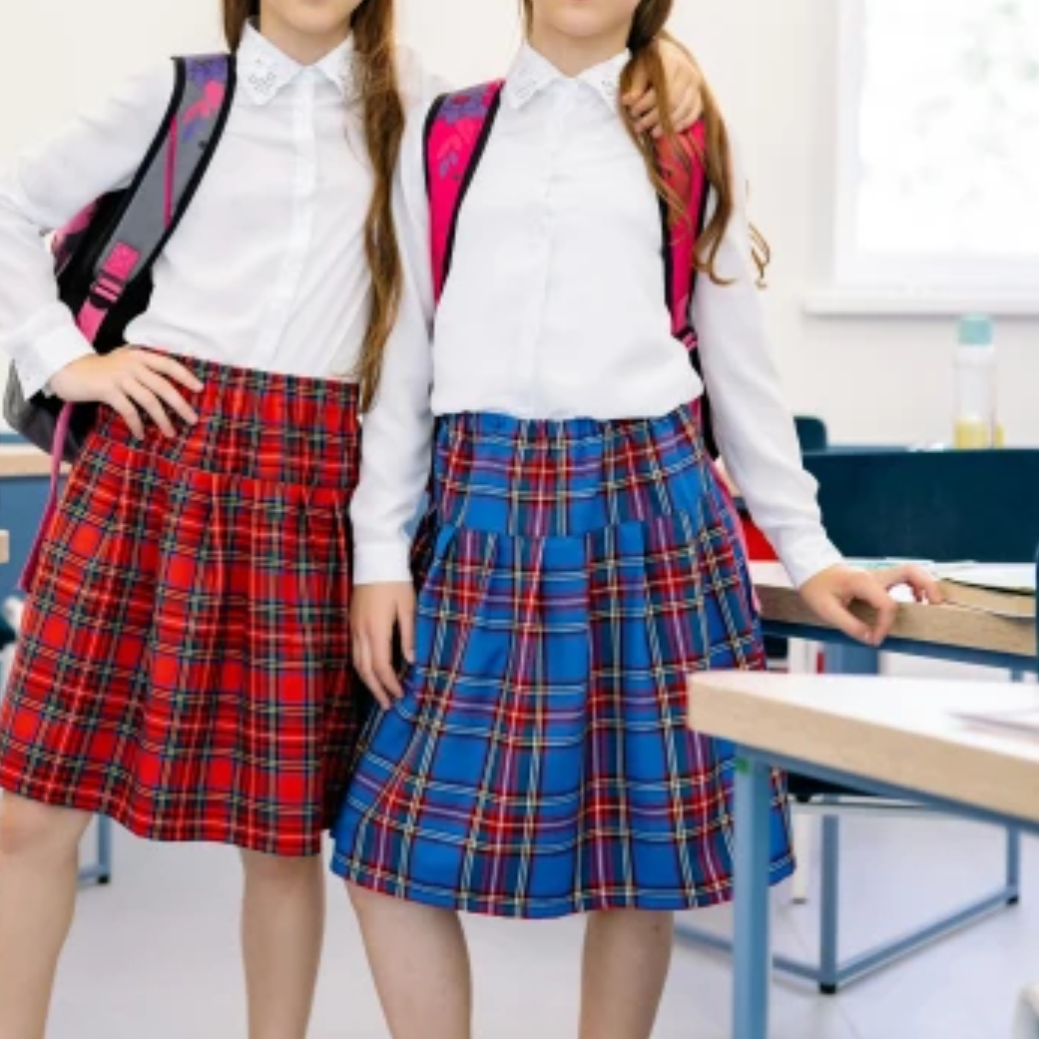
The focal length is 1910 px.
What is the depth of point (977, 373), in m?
4.121
